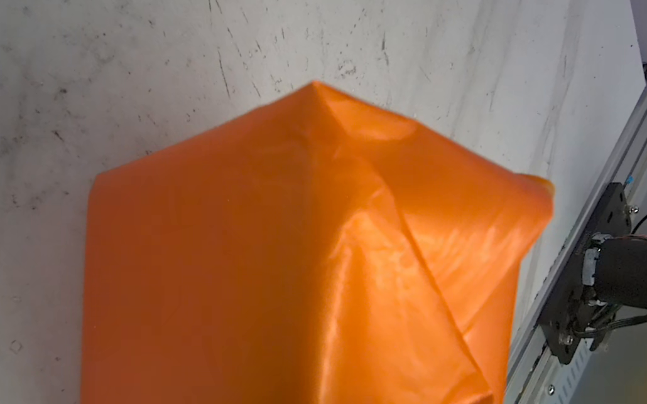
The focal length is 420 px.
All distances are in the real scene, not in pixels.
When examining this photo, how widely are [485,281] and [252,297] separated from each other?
0.195ft

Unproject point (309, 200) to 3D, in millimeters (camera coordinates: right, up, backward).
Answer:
(-3, 0, -78)

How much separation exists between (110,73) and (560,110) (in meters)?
0.411

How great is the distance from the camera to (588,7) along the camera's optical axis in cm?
47.4

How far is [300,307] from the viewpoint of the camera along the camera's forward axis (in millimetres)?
75

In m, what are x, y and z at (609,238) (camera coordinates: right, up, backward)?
(0.291, -0.038, -0.476)

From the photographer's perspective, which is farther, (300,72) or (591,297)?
(591,297)

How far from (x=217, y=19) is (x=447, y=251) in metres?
0.164

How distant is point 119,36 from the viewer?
0.177m

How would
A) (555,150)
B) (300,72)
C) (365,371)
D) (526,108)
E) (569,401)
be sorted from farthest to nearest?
(569,401) → (555,150) → (526,108) → (300,72) → (365,371)

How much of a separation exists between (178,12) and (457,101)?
0.217 meters

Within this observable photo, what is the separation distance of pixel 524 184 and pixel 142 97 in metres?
0.152

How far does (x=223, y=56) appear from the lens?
20.9 centimetres

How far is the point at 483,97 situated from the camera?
1.169ft

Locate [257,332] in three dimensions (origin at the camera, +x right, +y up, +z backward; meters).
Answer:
(-0.013, -0.024, -0.080)

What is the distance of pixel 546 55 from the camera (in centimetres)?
42.0

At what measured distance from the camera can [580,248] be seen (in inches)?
18.33

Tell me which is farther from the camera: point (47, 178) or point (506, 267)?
point (47, 178)

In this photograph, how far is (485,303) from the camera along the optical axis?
0.363ft

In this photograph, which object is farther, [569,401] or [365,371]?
[569,401]

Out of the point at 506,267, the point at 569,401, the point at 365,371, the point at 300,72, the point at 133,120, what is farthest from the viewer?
the point at 569,401

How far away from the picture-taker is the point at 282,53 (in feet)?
0.760

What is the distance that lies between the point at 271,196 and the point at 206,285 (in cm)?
2.7
